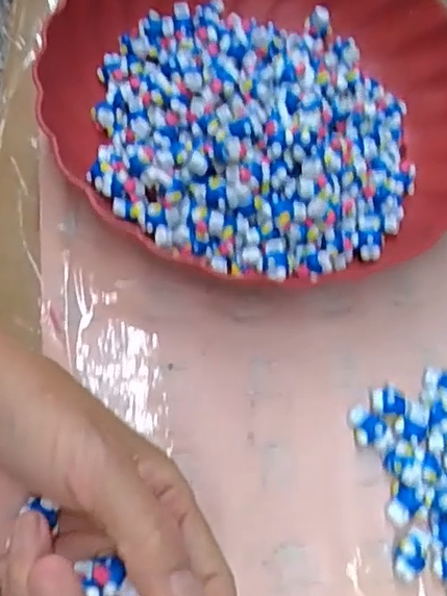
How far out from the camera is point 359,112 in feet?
1.239

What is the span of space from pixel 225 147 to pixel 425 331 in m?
0.145

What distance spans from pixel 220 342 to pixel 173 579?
0.151m

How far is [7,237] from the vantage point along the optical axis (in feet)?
1.177

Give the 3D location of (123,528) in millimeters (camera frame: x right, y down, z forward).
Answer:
(-31, 71, 204)

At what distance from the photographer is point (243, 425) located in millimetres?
320

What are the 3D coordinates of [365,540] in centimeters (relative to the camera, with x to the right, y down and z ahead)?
(6.4, 11.0, 30.8)

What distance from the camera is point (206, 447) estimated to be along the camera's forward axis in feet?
1.029

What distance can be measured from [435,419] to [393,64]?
23.9cm

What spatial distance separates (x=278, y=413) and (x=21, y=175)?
0.639ft

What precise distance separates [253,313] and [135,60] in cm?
17.5

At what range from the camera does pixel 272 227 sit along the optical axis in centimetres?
33.9

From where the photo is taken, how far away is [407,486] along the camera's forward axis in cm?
31.1

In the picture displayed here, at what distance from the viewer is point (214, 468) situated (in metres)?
0.310

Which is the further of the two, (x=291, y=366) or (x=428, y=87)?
(x=428, y=87)

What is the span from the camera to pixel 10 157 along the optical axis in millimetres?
373

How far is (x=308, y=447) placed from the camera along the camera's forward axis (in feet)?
1.055

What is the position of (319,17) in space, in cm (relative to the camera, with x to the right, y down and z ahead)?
(6.2, -18.1, 42.2)

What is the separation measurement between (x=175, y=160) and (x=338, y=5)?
0.617 feet

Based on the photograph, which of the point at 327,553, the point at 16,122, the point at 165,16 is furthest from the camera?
the point at 165,16

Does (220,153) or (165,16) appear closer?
(220,153)

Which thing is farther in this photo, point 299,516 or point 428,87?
point 428,87

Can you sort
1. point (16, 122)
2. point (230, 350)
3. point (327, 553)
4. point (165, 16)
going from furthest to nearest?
point (165, 16), point (16, 122), point (230, 350), point (327, 553)
